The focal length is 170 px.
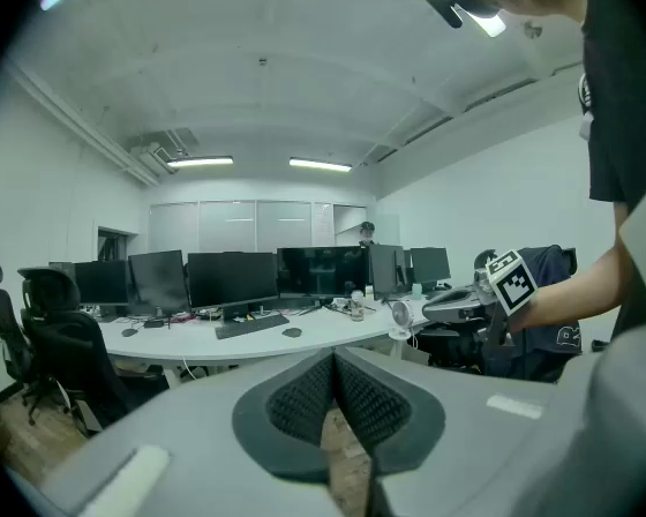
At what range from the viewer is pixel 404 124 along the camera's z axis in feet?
9.07

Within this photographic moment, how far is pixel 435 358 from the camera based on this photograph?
99.1 cm

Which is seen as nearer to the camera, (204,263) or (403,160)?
(204,263)

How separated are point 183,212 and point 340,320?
3850mm

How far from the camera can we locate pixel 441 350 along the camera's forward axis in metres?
0.96

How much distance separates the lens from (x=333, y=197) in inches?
156.92

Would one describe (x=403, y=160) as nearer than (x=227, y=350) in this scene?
No

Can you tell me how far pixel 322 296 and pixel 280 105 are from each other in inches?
125.69

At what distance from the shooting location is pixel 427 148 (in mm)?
2727

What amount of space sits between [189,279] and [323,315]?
2.779 ft

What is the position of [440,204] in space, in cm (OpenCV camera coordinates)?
(202.5, -95.3, 258.5)

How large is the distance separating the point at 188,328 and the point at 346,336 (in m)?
0.94

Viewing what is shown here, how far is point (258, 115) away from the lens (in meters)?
2.46

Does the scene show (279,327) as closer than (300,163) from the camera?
Yes

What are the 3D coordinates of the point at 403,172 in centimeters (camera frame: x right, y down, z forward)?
(174.7, -192.2, 339.0)

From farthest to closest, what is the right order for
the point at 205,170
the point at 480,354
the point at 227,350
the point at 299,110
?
1. the point at 205,170
2. the point at 299,110
3. the point at 480,354
4. the point at 227,350

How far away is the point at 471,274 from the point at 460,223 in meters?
0.81

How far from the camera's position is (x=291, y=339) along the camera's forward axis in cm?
79.5

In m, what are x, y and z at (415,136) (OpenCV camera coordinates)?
(1.896, -2.574, 2.915)

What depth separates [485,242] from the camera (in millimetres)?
1874

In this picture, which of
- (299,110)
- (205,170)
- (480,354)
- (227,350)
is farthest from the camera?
(205,170)

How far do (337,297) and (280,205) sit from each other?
3.02 m

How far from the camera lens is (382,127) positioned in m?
2.88
